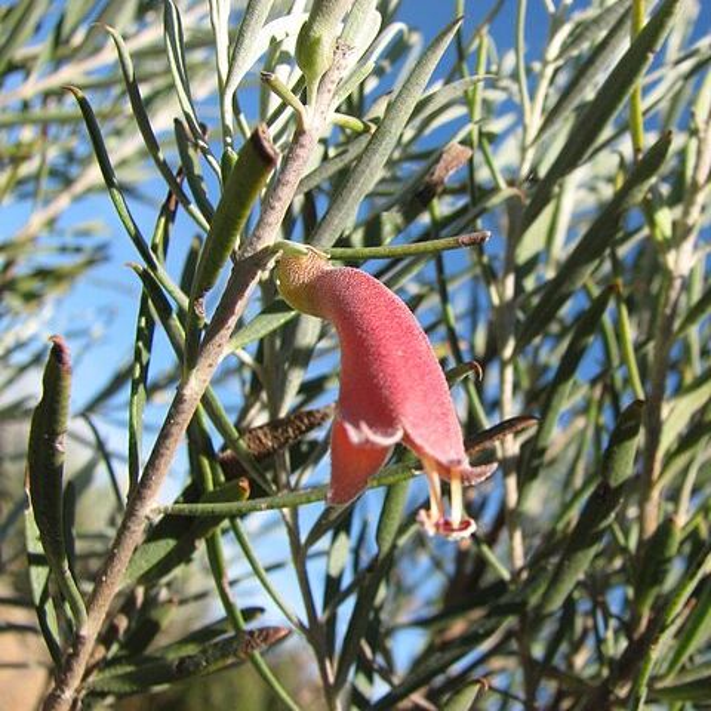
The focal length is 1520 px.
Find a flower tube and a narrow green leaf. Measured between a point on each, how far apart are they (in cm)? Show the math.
Flower tube: pixel (384, 387), depth ~ 11.8 cm
Narrow green leaf: pixel (54, 470), depth ~ 13.4 cm
Difference across the image ~ 3.0 cm
Depth difference = 13.4 - 11.8 = 1.6 cm
Straight-line distance = sqrt(difference across the image**2 + depth difference**2) = sqrt(3.0**2 + 1.6**2) = 3.4 cm
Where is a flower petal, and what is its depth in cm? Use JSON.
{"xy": [351, 464], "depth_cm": 11.8}
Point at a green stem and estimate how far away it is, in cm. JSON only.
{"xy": [277, 501], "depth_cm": 13.8}
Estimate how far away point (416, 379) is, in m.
0.119
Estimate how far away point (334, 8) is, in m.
0.133
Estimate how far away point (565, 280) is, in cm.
17.5
